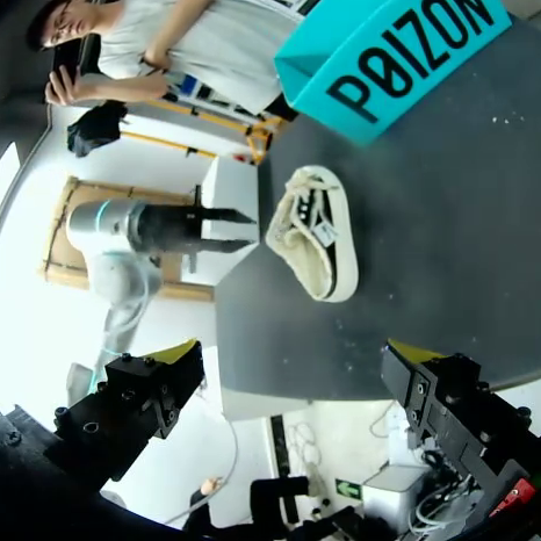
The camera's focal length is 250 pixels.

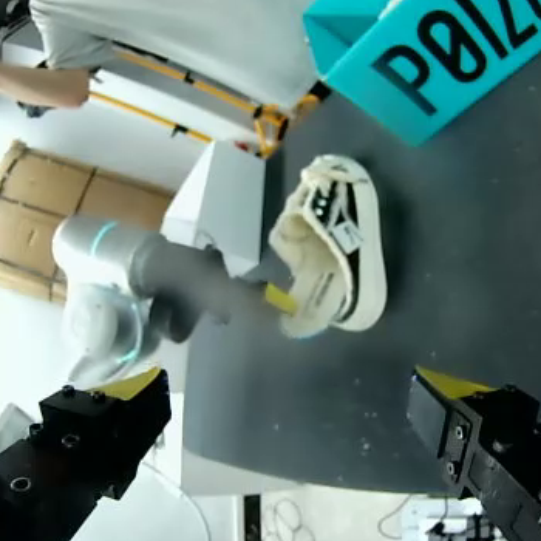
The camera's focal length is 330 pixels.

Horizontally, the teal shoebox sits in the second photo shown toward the right.
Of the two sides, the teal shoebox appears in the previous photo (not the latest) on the right.
